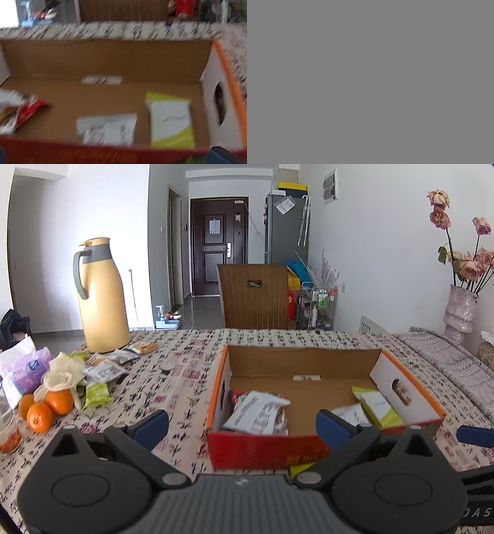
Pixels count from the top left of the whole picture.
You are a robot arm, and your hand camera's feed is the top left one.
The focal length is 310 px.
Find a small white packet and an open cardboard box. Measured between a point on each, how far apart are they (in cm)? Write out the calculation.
Small white packet: at (108, 129), depth ≈ 31.6 cm
Open cardboard box: at (224, 67), depth ≈ 32.8 cm
Gap in the image plane ≈ 14.5 cm
Depth gap = 32.8 − 31.6 = 1.2 cm
Total distance = √(gap in the image plane² + depth gap²) = √(14.5² + 1.2²) = 14.5 cm
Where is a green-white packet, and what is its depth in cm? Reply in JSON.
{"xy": [170, 119], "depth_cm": 32.4}
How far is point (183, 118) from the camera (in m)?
0.322
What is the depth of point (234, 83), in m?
0.285
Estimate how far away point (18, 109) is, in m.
0.342
